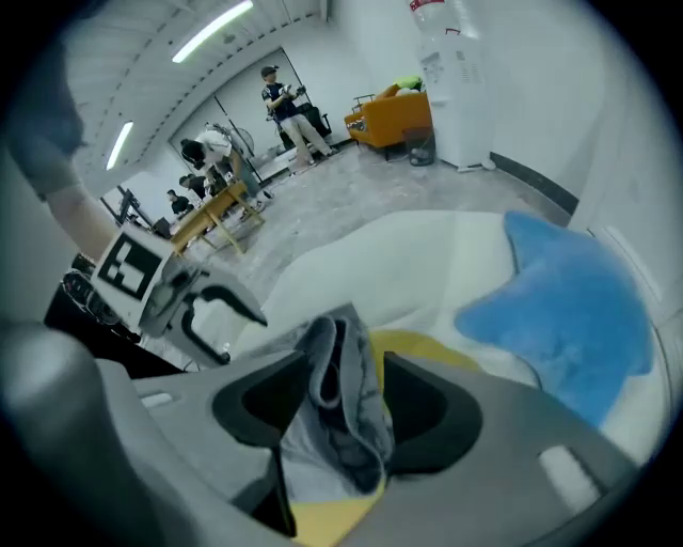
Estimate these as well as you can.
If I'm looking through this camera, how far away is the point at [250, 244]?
121.8 cm

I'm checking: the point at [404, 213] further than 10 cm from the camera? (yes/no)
yes

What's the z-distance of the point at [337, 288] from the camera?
28.3 cm

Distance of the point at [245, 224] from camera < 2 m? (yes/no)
yes

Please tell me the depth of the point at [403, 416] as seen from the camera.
7.6 cm

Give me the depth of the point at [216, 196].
92.7 cm

